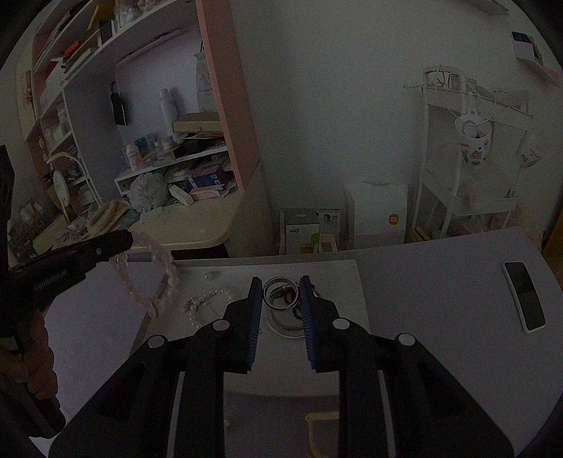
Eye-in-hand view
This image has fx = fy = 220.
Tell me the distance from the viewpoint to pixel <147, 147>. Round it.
67 cm.
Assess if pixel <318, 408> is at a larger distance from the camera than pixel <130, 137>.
No.
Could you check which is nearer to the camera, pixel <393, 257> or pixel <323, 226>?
Pixel <393, 257>.
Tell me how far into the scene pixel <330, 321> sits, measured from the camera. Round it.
8 cm.
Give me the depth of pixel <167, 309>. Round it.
28 cm.
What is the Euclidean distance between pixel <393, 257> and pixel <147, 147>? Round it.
85 cm.
